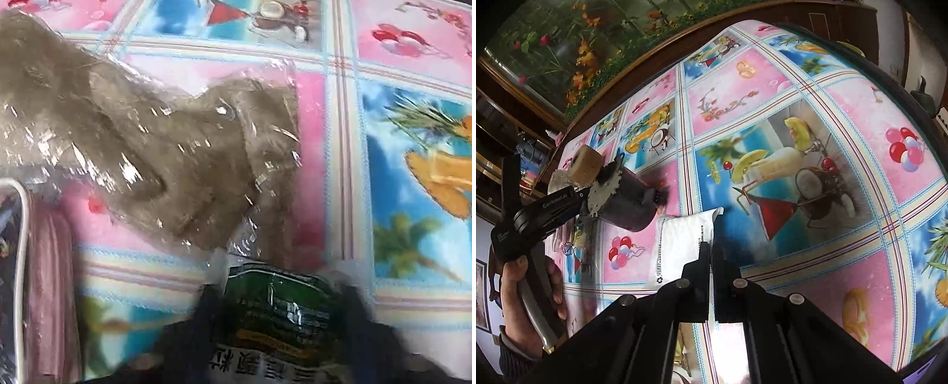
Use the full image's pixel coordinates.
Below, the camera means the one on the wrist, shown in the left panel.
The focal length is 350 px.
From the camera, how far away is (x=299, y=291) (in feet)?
0.355

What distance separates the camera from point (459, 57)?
22.2 centimetres

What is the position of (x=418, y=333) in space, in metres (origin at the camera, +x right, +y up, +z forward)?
(0.075, -0.059, 0.125)

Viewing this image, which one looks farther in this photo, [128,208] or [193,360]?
[128,208]

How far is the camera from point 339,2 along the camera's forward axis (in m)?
0.248

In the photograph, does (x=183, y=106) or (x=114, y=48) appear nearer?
(x=183, y=106)

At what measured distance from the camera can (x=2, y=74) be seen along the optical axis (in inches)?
4.69

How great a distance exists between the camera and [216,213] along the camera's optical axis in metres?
0.131

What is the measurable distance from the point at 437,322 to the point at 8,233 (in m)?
0.181

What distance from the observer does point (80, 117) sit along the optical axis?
0.390ft

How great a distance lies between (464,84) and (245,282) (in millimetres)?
215

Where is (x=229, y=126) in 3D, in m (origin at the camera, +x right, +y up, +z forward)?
(-0.003, 0.028, 0.149)

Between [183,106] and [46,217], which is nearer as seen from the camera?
[46,217]

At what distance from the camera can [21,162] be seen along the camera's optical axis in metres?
0.112

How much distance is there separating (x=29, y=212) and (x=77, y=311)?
4.5cm

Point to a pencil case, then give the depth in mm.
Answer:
[51, 296], 111 mm

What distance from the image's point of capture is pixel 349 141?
17.4 centimetres
